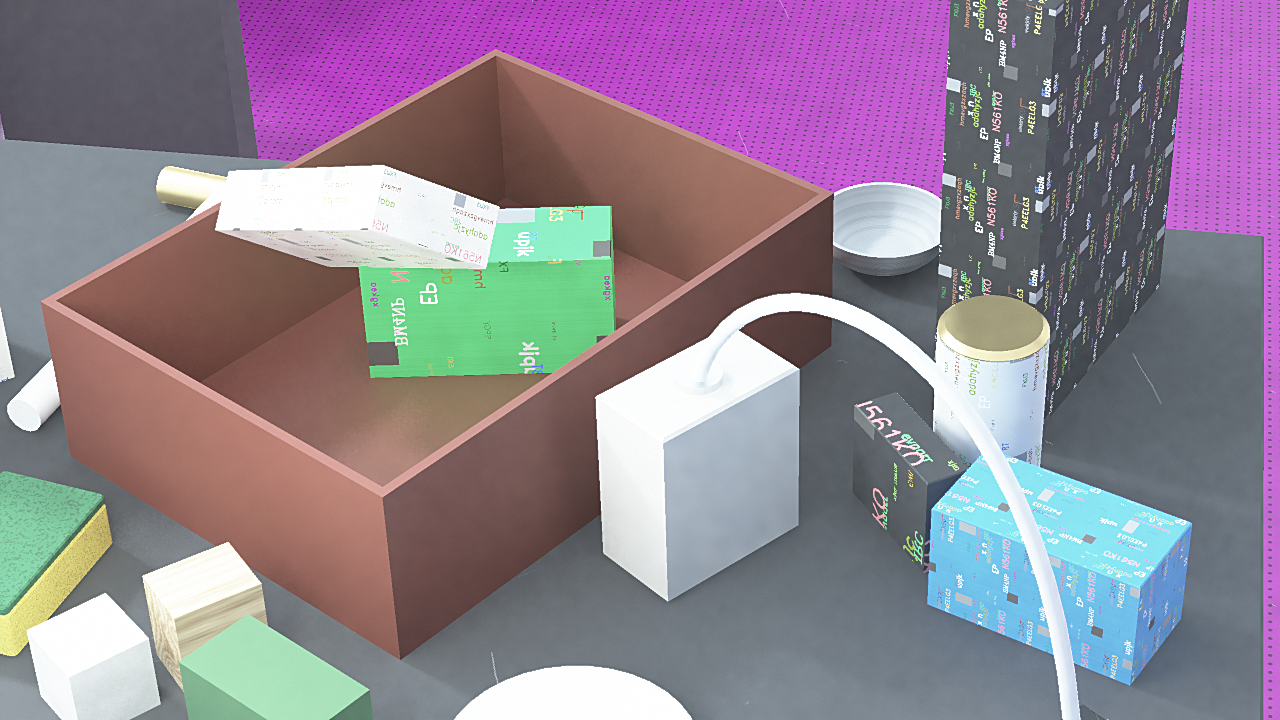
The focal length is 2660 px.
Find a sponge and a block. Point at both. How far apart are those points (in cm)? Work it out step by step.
Sponge: pixel (44, 550), depth ~ 155.5 cm
Block: pixel (199, 602), depth ~ 147.9 cm
Difference across the image ~ 10.6 cm
Depth difference = 155.5 - 147.9 = 7.6 cm
Distance = sqrt(difference across the image**2 + depth difference**2) = sqrt(10.6**2 + 7.6**2) = 13.0 cm
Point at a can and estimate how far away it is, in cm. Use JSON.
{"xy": [994, 374], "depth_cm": 155.0}
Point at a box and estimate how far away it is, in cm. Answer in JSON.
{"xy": [1089, 555], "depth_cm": 147.0}
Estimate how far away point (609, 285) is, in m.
1.702
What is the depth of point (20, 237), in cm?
190.1
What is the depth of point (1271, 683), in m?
2.623
